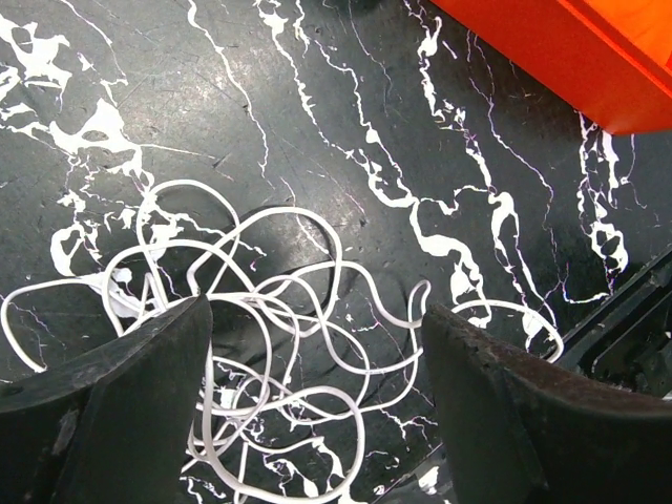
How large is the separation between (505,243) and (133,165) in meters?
0.20

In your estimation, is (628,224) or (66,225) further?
(628,224)

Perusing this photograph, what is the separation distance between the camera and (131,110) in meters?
0.19

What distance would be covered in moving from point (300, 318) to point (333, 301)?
0.061ft

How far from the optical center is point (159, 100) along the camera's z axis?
191 mm

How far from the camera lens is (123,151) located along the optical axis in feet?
0.62

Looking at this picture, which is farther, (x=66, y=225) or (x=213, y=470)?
(x=213, y=470)

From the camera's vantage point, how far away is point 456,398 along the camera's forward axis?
115mm

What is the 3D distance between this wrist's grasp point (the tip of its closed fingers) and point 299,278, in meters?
0.08

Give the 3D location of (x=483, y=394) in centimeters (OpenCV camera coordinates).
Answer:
(3.1, 3.0, 9.6)

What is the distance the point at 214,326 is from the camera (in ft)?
0.70

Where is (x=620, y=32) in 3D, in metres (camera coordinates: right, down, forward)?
(0.125, -0.097, 0.203)

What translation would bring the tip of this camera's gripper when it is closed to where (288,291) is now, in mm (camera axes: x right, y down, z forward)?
(-16, 0, 74)

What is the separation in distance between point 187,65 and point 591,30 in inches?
7.06

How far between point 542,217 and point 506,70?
0.09 metres

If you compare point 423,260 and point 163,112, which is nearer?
point 163,112

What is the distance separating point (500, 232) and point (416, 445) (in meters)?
0.13

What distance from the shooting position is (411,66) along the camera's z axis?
0.23m

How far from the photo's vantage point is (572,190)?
0.28 meters

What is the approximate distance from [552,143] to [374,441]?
7.93 inches

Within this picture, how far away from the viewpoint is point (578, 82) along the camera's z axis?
0.810ft

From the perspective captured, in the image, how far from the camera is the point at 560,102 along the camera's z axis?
27.0 centimetres

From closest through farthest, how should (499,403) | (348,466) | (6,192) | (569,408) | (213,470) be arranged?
(569,408) < (499,403) < (6,192) < (213,470) < (348,466)

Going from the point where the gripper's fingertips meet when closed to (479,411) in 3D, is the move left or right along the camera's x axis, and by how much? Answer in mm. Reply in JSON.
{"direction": "right", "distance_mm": 39}

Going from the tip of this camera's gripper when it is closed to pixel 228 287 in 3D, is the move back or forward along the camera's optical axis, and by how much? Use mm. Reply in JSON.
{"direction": "forward", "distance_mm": 63}

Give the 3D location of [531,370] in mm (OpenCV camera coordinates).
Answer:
(39, 24, 91)

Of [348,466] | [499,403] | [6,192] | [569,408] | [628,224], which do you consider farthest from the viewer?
[628,224]
